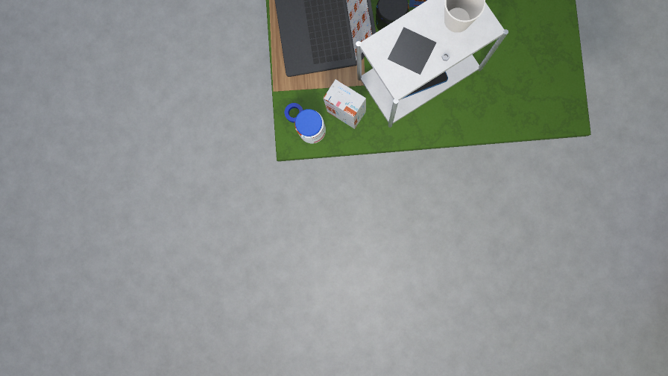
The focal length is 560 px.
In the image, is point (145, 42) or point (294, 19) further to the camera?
point (145, 42)

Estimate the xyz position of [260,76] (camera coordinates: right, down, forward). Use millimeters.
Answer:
(-339, -514, 2586)

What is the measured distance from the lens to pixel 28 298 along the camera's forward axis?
2561 millimetres

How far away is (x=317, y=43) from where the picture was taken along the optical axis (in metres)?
1.610

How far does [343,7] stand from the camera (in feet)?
5.302

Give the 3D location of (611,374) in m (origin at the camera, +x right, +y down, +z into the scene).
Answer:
(1.188, 0.799, 2.397)

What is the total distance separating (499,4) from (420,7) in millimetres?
411

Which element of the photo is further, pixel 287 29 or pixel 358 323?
pixel 358 323

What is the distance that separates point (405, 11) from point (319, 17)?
26.3 cm

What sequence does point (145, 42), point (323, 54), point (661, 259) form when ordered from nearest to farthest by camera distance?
point (323, 54)
point (661, 259)
point (145, 42)

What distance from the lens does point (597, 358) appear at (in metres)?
2.406

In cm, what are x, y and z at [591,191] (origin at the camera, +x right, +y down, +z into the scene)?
(113.3, 1.5, 246.4)

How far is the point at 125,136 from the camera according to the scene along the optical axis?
2598 mm

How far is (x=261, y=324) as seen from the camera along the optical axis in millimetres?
2494

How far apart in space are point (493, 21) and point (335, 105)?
429 mm

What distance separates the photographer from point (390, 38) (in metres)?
1.312

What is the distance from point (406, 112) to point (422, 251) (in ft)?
3.440

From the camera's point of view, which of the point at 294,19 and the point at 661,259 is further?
the point at 661,259

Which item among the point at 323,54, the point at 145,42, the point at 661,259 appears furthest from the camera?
the point at 145,42

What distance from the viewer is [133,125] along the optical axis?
2600 millimetres

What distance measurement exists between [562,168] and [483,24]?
4.532 feet

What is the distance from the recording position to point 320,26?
5.299 feet

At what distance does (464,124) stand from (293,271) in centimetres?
120.7
